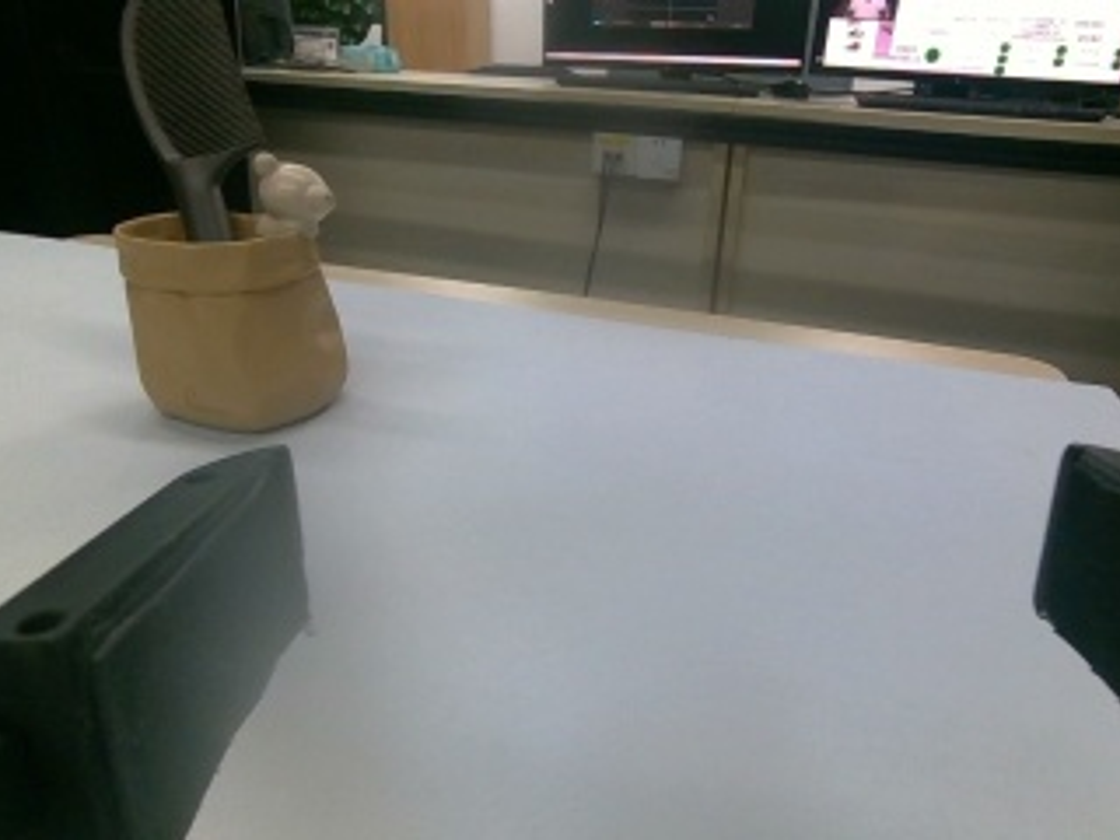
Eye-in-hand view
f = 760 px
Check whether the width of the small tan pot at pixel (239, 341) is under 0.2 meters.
yes

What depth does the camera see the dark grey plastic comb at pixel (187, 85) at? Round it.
34 centimeters

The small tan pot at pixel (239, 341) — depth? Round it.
30 centimeters

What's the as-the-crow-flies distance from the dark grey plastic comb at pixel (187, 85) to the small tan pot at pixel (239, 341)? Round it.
13 centimeters

